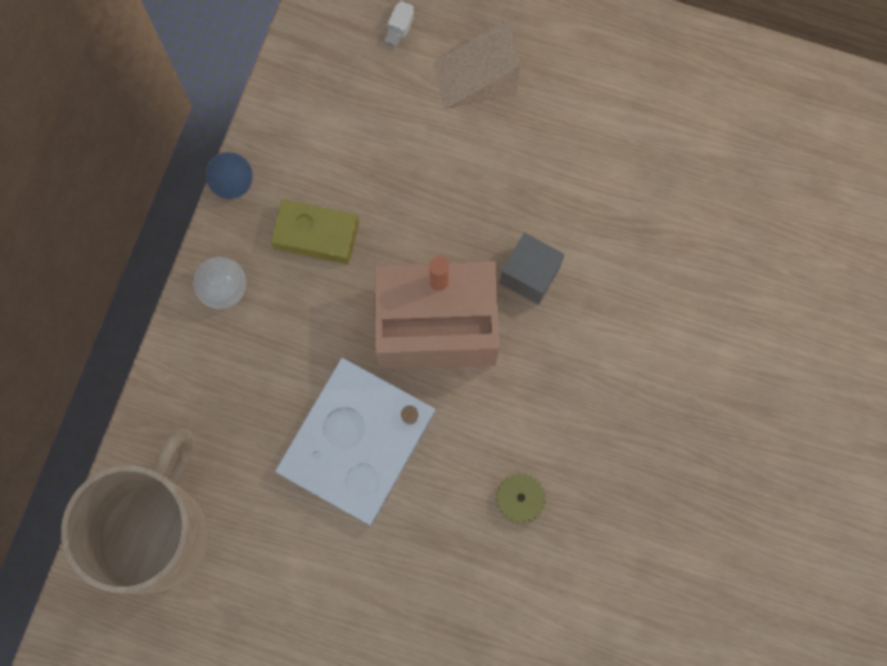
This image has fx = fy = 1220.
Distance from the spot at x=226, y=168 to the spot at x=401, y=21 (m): 0.207 metres
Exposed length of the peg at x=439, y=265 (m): 0.045 metres
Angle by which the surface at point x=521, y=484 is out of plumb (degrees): 90°
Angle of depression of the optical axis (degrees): 77°
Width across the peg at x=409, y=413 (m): 0.014 metres
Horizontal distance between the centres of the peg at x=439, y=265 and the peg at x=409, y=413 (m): 0.102 metres
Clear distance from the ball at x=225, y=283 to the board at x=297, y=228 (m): 0.033 metres
